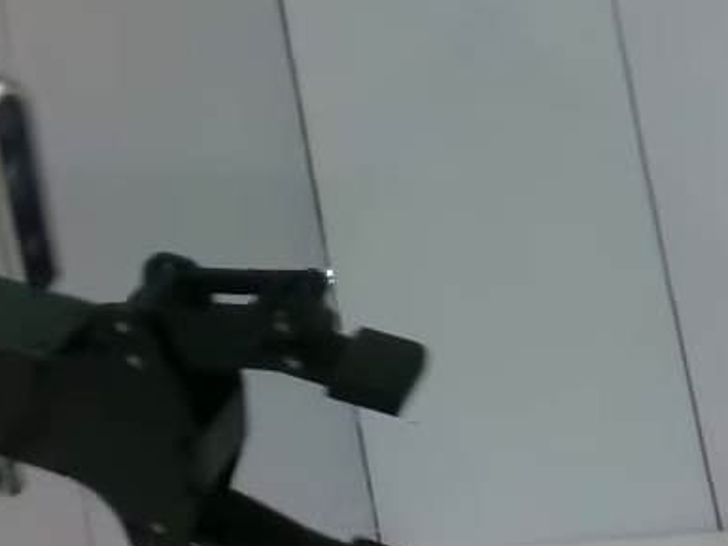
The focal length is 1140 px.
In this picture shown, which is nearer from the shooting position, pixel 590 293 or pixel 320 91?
pixel 590 293

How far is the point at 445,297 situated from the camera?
124.8cm

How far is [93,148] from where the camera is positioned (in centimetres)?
110.4

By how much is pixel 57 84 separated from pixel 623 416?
632 mm

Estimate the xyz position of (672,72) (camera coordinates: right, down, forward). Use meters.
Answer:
(0.292, -0.190, 1.085)

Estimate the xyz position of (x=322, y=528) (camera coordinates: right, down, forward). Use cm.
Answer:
(-4.5, 27.9, 125.3)

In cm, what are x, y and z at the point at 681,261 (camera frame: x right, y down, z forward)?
(30.3, -1.1, 108.9)

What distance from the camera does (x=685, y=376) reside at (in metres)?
1.092

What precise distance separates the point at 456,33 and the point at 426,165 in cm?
14.5

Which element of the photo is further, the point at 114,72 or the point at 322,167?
the point at 322,167

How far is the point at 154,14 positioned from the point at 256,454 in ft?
1.549

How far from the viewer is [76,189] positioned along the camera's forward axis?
3.543 ft

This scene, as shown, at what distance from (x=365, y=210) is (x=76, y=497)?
1.546ft

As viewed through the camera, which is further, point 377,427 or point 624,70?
point 377,427

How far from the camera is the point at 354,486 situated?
4.278ft

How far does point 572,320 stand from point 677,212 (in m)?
0.154

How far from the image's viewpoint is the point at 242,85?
1289 mm

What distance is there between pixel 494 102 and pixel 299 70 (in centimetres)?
27.0

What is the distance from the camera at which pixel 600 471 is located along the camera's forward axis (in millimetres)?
1149

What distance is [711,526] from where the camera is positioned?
1084 millimetres

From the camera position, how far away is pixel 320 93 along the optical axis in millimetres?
1340
